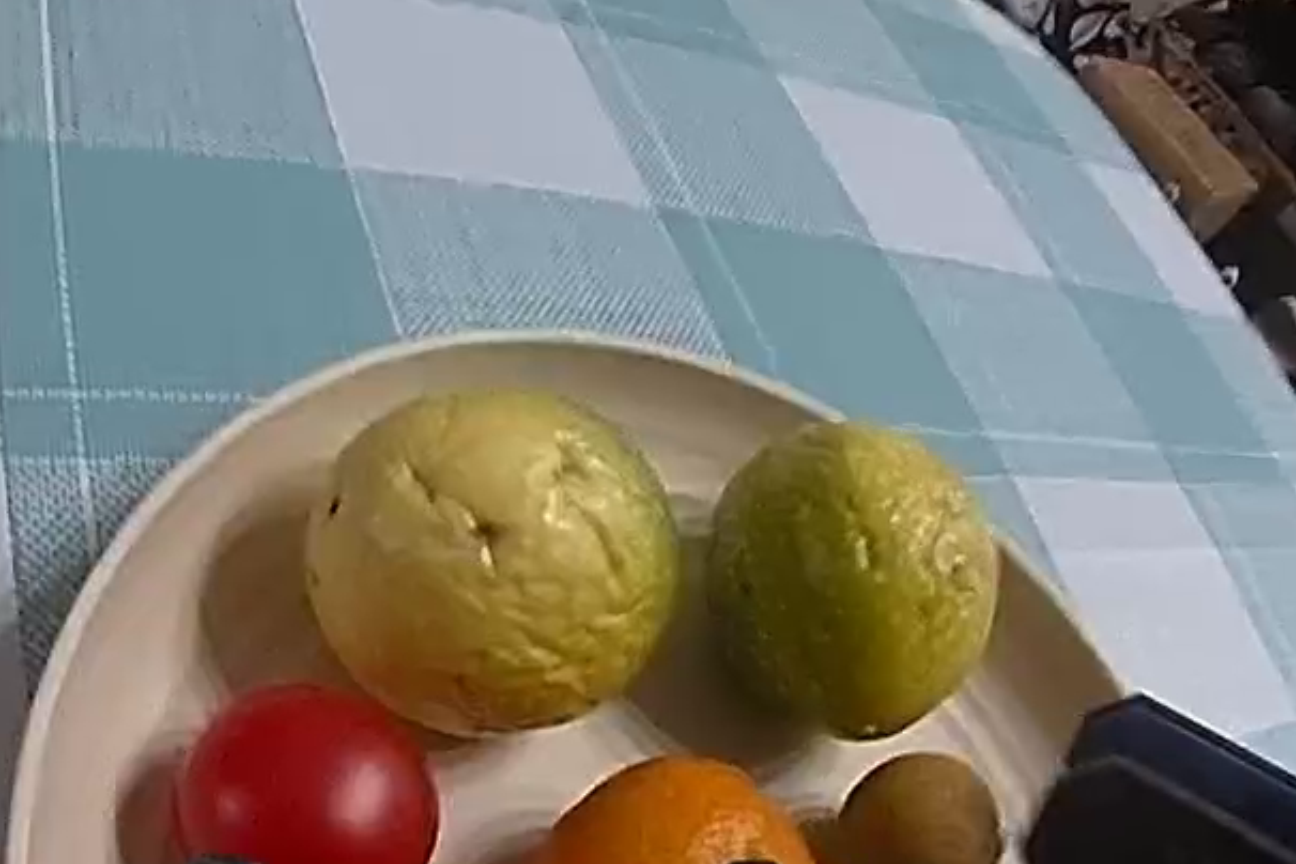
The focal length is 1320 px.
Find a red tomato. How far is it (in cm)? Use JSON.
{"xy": [309, 807], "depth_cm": 17.6}
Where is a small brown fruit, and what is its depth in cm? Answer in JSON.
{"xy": [918, 843], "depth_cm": 21.4}
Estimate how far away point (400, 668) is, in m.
0.193
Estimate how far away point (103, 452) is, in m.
0.236
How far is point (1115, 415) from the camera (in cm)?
40.1
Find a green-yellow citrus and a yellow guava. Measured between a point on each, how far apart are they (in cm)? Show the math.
Green-yellow citrus: at (854, 582), depth ~ 22.3 cm
Yellow guava: at (490, 561), depth ~ 18.8 cm
Offset across the image ~ 6.3 cm
Depth offset = 22.3 - 18.8 = 3.5 cm
Straight-line distance = sqrt(offset across the image**2 + depth offset**2) = sqrt(6.3**2 + 3.5**2) = 7.2 cm
